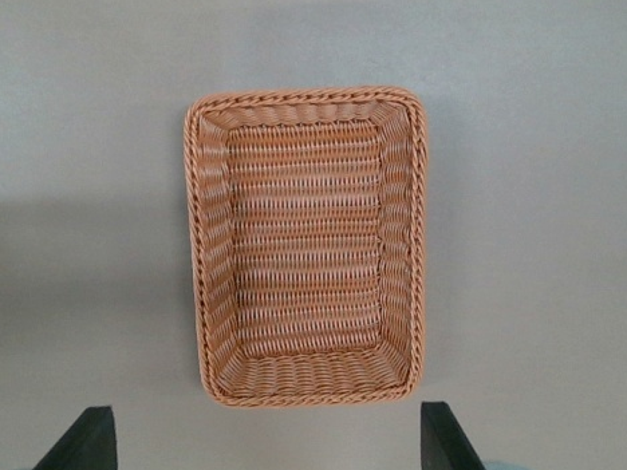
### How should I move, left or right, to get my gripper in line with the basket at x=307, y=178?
Right.

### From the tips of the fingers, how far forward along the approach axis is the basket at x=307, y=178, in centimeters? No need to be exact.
44 cm.

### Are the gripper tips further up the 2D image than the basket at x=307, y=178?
No.

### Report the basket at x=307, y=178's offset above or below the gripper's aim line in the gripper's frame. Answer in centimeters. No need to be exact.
Up by 6 cm.

